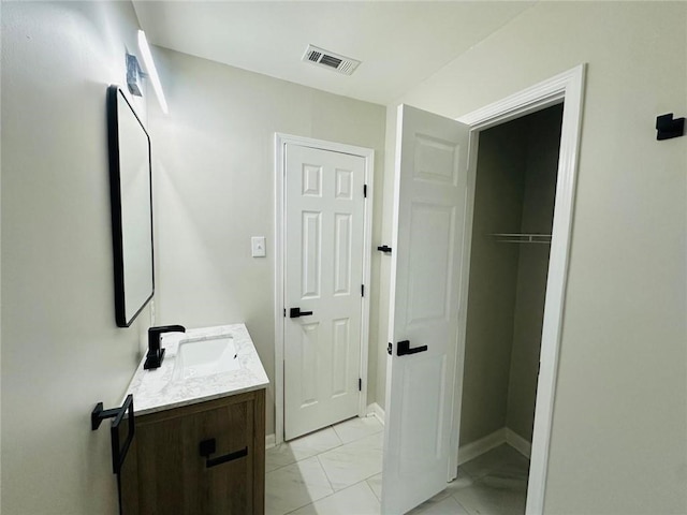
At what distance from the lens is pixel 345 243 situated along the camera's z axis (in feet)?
7.26

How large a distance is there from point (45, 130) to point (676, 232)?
5.53 feet

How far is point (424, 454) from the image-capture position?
5.34 feet

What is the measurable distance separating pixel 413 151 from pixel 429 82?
2.75ft

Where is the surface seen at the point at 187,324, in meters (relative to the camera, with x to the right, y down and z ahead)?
(-1.00, 0.43, 1.80)

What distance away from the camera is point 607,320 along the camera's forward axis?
1033 mm

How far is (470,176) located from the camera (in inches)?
65.8

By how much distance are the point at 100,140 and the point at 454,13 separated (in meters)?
1.55

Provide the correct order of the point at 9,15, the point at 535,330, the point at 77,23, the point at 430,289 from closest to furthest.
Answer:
1. the point at 9,15
2. the point at 77,23
3. the point at 430,289
4. the point at 535,330

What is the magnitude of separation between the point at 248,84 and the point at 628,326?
229 cm

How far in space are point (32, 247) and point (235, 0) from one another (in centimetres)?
137

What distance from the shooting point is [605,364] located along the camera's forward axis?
1.04 meters

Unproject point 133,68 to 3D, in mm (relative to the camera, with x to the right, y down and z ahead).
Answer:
(-886, -800, 1186)

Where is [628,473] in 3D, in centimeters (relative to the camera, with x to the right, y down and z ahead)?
(99, 75, 98)

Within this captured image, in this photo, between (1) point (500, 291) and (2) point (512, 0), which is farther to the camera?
(1) point (500, 291)

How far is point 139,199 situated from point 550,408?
201cm

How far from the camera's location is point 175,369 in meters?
1.39

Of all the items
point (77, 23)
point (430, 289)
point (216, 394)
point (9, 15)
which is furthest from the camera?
point (430, 289)

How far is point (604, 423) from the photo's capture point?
104cm

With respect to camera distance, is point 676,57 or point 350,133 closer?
point 676,57

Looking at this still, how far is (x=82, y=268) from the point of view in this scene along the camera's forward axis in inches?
29.0

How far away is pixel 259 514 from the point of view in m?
1.26

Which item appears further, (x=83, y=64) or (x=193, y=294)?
(x=193, y=294)
